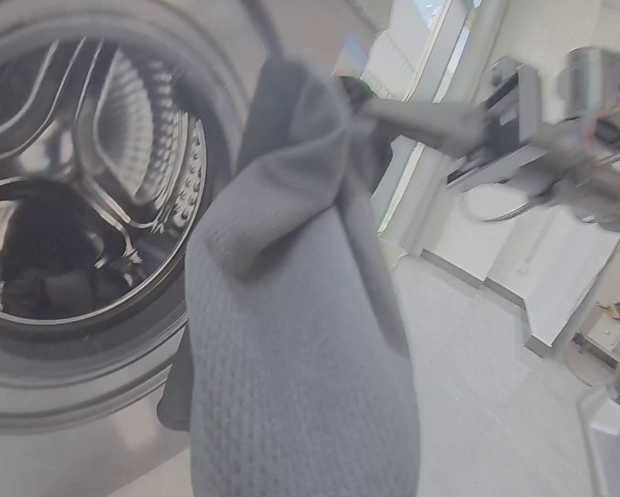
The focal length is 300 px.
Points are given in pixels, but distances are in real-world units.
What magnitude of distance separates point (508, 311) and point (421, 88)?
68.29 inches

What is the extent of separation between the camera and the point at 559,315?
136.7 centimetres

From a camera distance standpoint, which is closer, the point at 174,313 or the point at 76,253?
the point at 174,313

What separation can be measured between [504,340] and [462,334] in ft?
1.196

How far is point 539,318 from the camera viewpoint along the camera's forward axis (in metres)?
1.528

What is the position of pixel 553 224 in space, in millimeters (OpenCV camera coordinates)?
(1938, -242, 1967)

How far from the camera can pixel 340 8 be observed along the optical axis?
0.281 meters

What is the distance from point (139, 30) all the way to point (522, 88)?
239mm

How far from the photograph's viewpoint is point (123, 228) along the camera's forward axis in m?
0.524

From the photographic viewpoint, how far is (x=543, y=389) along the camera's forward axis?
107.1cm

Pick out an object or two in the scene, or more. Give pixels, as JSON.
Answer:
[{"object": "drum", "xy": [41, 262]}]

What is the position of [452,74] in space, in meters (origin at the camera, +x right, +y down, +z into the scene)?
(0.971, -1.233, 1.811)

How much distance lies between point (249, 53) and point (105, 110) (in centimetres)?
31.4

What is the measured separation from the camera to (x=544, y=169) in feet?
0.474

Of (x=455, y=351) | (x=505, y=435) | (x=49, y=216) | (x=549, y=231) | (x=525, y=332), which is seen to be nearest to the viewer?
(x=49, y=216)

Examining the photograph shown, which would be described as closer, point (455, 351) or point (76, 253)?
point (76, 253)

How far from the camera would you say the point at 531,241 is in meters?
2.094

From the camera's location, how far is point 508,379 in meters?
1.073
